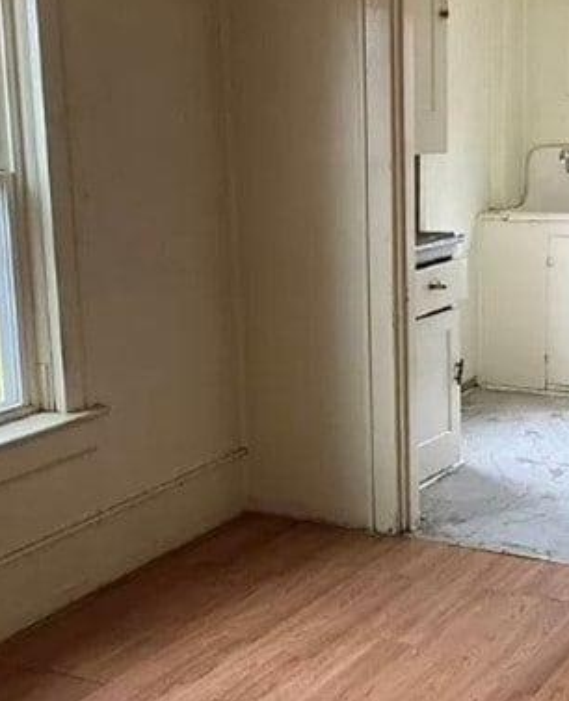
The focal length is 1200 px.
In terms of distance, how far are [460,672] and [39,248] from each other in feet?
5.34

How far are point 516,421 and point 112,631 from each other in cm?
250

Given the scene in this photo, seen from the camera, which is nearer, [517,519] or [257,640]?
[257,640]

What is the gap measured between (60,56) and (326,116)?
0.92 meters

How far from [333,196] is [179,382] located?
797mm

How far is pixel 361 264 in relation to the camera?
12.9 feet

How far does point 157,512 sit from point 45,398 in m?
0.62

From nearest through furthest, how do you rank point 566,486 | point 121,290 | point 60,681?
1. point 60,681
2. point 121,290
3. point 566,486

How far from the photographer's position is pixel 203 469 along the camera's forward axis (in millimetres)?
4127

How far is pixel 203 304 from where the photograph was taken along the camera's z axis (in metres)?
4.06

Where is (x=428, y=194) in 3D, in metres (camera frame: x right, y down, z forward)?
(0.68, -0.73, 5.58)

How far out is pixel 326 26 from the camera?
3830mm

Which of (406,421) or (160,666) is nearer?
(160,666)

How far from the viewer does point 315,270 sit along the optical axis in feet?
13.3

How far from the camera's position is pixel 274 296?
4144mm

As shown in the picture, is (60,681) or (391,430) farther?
(391,430)

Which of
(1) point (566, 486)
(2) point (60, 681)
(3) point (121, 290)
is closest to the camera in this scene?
(2) point (60, 681)

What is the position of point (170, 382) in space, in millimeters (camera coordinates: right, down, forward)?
(-370, 102, 3940)

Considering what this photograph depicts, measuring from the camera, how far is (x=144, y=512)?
387 cm

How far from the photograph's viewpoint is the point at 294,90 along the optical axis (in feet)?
12.9

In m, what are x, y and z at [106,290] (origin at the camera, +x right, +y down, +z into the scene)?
(-0.53, -0.18, 3.63)

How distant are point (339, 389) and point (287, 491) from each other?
450 millimetres

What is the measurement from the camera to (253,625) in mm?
3410
